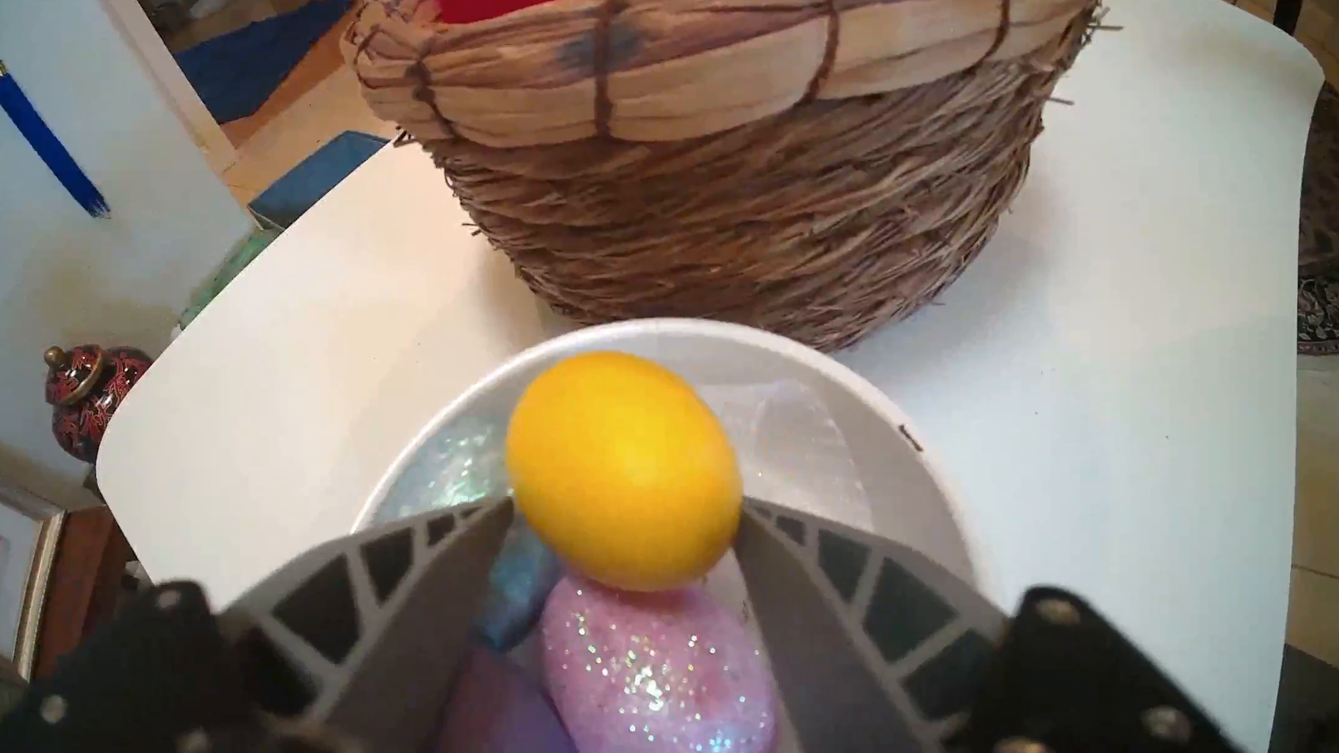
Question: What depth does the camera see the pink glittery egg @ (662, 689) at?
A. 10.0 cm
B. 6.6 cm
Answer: A

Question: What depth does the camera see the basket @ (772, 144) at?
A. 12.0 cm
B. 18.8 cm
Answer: A

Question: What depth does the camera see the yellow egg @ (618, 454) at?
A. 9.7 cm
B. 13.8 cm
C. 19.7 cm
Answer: A

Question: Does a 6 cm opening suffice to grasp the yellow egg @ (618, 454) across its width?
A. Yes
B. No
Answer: A

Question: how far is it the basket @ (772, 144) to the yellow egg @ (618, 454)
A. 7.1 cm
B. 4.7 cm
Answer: A

